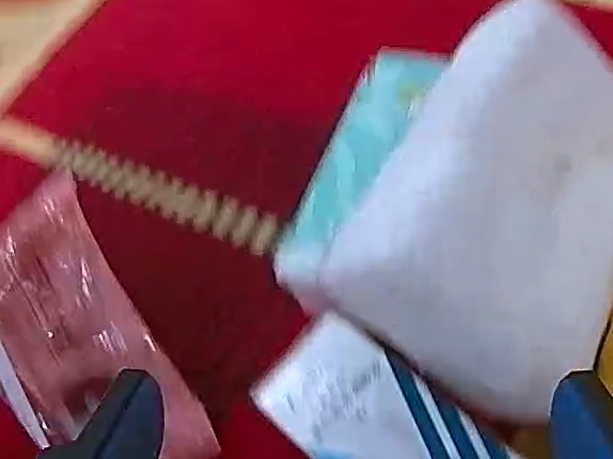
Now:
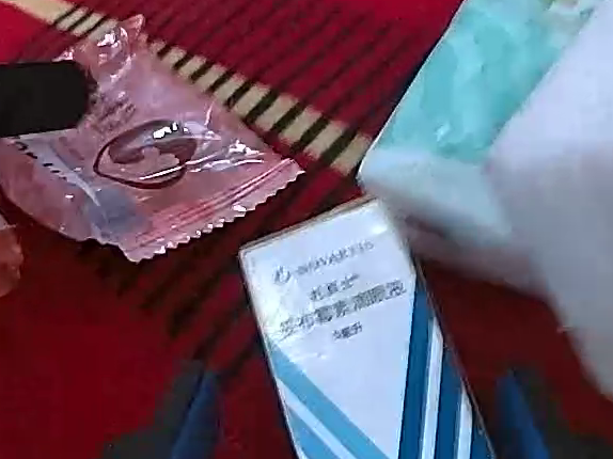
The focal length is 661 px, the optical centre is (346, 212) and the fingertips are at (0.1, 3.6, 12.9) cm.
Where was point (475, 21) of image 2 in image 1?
[350, 128]
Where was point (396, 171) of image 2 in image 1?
[300, 262]
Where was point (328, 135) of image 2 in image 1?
[267, 228]
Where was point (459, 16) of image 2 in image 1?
[342, 122]
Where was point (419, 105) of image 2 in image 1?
[313, 205]
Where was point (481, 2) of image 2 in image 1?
[357, 109]
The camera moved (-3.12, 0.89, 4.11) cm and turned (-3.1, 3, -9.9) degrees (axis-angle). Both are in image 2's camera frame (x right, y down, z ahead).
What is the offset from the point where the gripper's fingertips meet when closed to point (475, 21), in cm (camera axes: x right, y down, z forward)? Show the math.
Match in image 1: (350, 128)
Lens distortion: small
With the camera's turn undone = (350, 128) rotated by (3.1, -3, 9.9) degrees = (333, 90)
Parallax in x = 333 - 475 = -142 px
Pixels from centre = 333 - 346 = -13 px
Depth = (focal length * move right - pixels from centre * move ahead) / parallax = (661 * (-3.12) - (-13) * 4.11) / (-142) = (-2062.32 - (-53.43)) / (-142) = -2008.89 / (-142) = 14.1 cm
Right of the camera: about 2.9 cm
Down from the camera: about -4.3 cm
Offset = (right, down, depth) - fingertips = (2.9, -4.3, 14.1) - (0.1, 3.6, 12.9) = (2.8, -7.9, 1.2) cm
Would closing now pinch that exact spot? no
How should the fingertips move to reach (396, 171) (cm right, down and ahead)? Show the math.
Match in image 1: (300, 262)
Lens distortion: small
With the camera's turn undone = (300, 262) rotated by (3.1, -3, 9.9) degrees = (261, 215)
Parallax in x = 261 - 396 = -135 px
Pixels from centre = 261 - 346 = -85 px
Depth = (focal length * move right - pixels from centre * move ahead) / parallax = (661 * (-3.12) - (-85) * 4.11) / (-135) = (-2062.32 - (-349.35)) / (-135) = -1712.97 / (-135) = 12.7 cm
Right of the camera = (x - centre x) * depth / focal length = (396 - 346) * 12.7 / 661 = 1.0 cm
Down from the camera = (y - centre y) * depth / focal length = (171 - 212) * 12.7 / 661 = -0.8 cm
Offset = (right, down, depth) - fingertips = (1.0, -0.8, 12.7) - (0.1, 3.6, 12.9) = (0.9, -4.4, -0.2) cm
Would closing now pinch that exact spot? no
